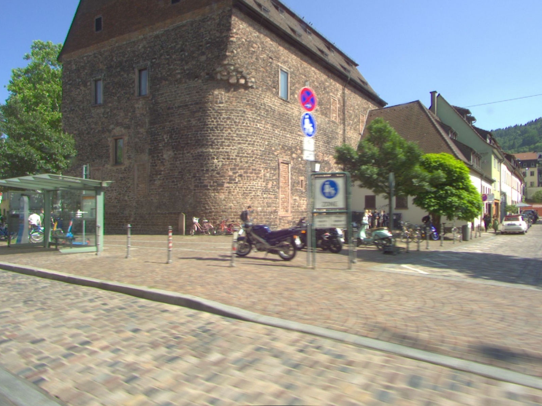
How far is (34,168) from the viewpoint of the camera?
53.3 ft

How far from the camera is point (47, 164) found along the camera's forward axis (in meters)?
16.5

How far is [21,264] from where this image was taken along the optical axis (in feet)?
27.7

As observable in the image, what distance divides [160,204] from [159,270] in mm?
17043

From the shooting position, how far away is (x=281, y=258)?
9336 mm

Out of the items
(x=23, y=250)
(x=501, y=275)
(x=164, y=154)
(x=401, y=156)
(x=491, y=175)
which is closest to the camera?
(x=501, y=275)

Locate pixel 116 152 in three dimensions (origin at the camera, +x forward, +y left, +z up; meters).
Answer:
(25.79, 11.80, 3.75)

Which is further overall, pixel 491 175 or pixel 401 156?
pixel 491 175

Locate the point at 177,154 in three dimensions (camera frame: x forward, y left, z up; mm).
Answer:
(22722, 6319, 3142)

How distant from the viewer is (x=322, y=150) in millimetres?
29041

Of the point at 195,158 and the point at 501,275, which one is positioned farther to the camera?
the point at 195,158

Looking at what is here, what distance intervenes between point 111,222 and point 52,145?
10.1 m

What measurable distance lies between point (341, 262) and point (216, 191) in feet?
44.9

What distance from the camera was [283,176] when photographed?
24601 millimetres

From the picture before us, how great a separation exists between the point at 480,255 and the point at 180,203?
57.2 ft

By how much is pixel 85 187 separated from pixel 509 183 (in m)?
60.7

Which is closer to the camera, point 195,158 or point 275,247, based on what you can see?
point 275,247

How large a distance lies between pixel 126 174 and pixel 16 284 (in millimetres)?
19299

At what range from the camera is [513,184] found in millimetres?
57041

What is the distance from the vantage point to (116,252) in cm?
1098

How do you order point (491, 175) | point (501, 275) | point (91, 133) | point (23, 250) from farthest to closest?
point (491, 175)
point (91, 133)
point (23, 250)
point (501, 275)

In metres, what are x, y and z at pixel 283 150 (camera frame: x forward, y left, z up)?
(24.68, -0.89, 3.72)

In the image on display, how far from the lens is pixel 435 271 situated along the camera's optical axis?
781 cm
